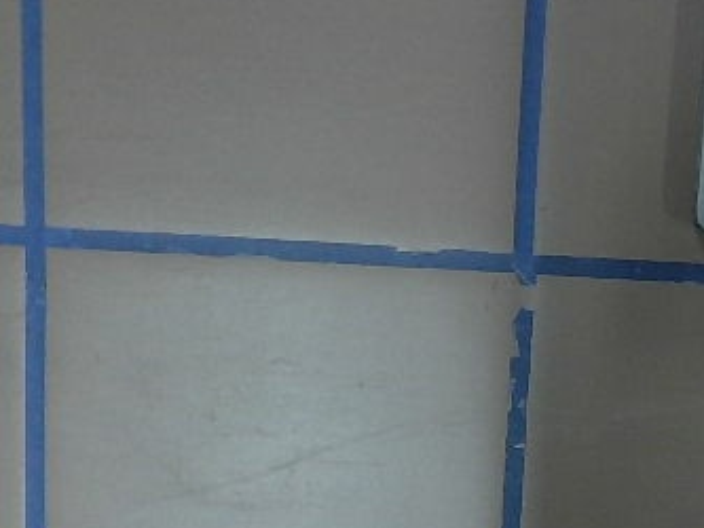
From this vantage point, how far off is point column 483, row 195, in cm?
I'd estimate 47.7 cm.
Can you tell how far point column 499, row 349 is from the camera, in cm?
I'd say 47.8 cm.
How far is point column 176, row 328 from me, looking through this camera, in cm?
About 49.9 cm from the camera.
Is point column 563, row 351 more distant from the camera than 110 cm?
No.
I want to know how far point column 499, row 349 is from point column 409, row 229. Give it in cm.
It's about 7.4 cm.
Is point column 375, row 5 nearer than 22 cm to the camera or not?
No.
